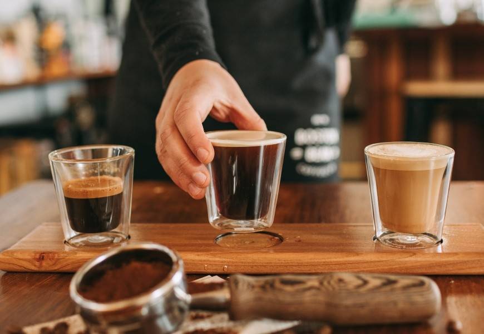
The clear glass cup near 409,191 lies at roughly 25.4in from the camera.
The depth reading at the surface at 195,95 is 27.4in.
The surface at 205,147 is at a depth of 25.7in.
